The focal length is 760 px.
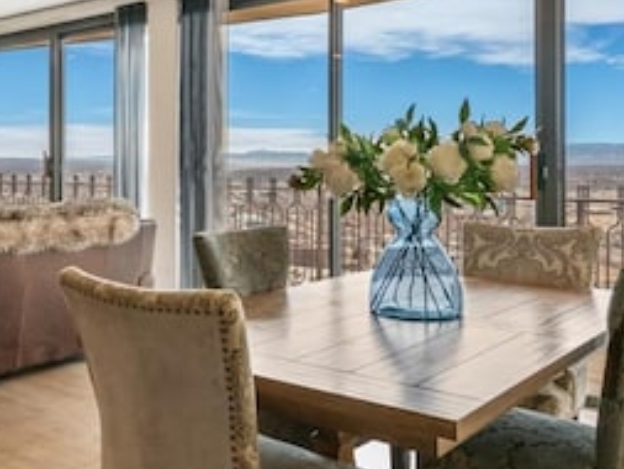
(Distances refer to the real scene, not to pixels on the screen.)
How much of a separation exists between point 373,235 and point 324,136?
1014 mm

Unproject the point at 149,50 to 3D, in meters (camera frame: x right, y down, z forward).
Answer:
(-1.17, -1.33, 5.28)

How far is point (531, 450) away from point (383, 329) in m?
0.44

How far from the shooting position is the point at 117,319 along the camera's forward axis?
4.84 feet

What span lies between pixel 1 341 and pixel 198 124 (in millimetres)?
1998

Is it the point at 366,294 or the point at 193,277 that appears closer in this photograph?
the point at 366,294

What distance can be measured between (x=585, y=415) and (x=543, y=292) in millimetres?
1121

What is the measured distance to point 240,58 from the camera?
205 inches

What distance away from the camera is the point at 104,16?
220 inches

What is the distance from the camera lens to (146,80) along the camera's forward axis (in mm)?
5314

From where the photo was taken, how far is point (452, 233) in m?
5.50

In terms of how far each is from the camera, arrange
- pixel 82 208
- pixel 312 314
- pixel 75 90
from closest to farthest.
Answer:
pixel 312 314
pixel 82 208
pixel 75 90

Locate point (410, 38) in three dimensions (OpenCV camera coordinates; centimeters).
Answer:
(63, -133, 528)

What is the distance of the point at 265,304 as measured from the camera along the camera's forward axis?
247cm

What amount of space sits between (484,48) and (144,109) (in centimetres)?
230

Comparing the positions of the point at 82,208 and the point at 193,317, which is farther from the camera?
the point at 82,208

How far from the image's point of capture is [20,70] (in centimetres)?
644

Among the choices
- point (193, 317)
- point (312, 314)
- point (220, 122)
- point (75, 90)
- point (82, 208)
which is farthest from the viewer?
point (75, 90)

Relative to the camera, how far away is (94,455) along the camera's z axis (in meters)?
3.10

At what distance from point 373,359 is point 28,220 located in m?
2.59

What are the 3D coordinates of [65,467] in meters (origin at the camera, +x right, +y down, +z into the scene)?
(-0.98, 0.93, 2.97)

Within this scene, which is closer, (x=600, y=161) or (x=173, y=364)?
(x=173, y=364)

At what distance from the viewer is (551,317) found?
97.1 inches
